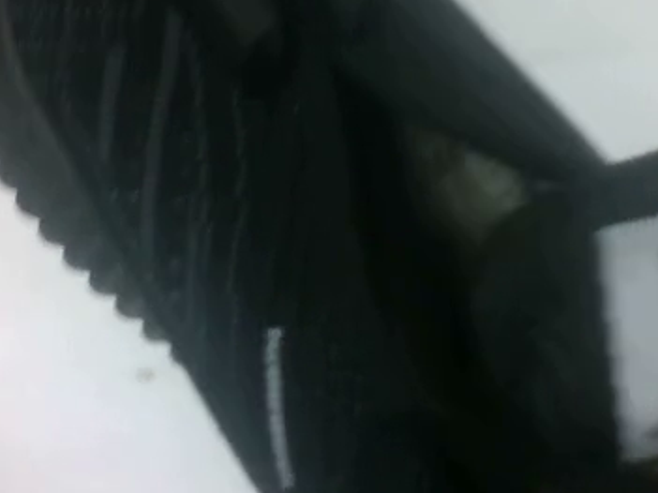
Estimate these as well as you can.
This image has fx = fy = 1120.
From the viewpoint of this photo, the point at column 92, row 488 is 48.2 cm away.
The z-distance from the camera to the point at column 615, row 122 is 60.5 cm.
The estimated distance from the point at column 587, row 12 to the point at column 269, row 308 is 55.9 cm.
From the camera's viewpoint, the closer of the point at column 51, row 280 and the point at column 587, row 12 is the point at column 51, row 280.
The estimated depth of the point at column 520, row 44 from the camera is 64.9 cm.
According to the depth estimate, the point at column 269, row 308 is 14.6 cm from the camera.
